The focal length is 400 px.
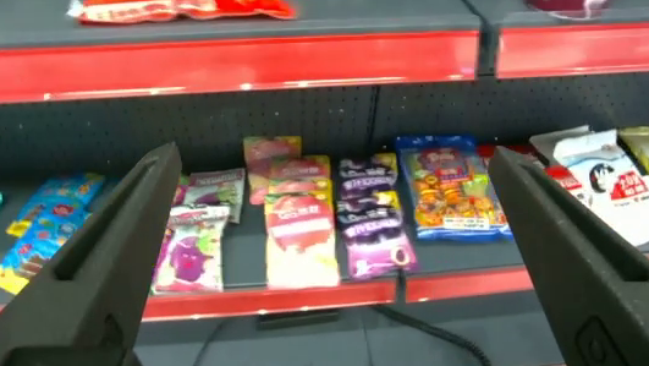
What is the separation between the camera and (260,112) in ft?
2.464

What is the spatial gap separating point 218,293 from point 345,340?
1.517ft

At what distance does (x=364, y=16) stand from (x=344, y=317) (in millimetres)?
811

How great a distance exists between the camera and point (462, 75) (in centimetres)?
34.9

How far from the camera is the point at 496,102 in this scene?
79.8 centimetres

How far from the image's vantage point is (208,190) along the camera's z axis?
0.745m

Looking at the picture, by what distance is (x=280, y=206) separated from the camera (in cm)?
68.4

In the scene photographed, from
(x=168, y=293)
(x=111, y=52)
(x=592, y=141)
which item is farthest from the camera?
(x=592, y=141)

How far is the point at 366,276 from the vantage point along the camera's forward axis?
2.090ft

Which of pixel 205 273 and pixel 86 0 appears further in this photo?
pixel 205 273

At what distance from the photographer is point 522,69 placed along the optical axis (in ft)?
1.149

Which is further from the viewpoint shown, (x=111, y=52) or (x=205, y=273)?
(x=205, y=273)

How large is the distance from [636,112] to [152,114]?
0.982 m

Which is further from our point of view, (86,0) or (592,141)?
(592,141)

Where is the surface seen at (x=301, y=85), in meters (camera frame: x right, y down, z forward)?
(-0.020, -0.081, 0.333)

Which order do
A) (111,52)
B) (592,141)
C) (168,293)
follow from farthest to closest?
(592,141)
(168,293)
(111,52)

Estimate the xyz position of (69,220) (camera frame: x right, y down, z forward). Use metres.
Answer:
(-0.443, 0.066, 0.680)

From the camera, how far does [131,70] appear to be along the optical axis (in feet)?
1.032

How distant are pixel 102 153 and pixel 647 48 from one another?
83.2 cm

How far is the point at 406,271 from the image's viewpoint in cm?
64.5

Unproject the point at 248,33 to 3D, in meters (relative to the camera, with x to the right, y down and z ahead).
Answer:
(-0.061, -0.119, 0.317)

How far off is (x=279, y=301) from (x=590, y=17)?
20.54 inches

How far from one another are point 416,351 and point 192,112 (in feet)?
2.417
